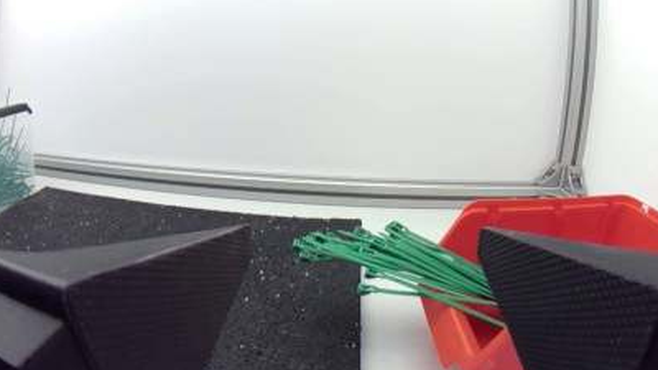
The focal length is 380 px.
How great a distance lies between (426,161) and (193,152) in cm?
42.4

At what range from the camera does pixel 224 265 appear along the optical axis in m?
0.091

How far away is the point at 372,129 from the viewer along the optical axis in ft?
2.041

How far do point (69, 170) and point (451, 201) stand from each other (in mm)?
766

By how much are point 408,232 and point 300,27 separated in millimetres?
405

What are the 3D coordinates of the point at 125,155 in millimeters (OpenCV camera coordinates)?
(-414, -48, 680)

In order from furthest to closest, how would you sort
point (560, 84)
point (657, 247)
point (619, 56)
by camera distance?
1. point (560, 84)
2. point (619, 56)
3. point (657, 247)

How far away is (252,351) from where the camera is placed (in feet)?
0.948

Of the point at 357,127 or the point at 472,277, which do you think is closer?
the point at 472,277

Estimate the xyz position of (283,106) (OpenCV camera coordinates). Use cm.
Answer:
(-7.8, -13.2, 62.1)

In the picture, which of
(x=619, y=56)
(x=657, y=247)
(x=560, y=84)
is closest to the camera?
(x=657, y=247)

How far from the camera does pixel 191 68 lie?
24.01 inches

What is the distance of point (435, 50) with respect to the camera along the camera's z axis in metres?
0.568

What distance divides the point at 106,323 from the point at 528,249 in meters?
0.084

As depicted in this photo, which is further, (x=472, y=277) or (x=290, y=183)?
(x=290, y=183)

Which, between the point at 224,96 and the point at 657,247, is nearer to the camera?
the point at 657,247

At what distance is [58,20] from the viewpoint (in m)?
0.593

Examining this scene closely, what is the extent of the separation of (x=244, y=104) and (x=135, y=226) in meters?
0.278

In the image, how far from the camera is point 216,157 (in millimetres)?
662

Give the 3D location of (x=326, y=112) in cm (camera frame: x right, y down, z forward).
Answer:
(-0.5, -12.1, 61.9)

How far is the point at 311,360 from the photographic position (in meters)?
0.282

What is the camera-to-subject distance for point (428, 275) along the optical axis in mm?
286

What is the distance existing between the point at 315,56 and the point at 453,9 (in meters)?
0.244
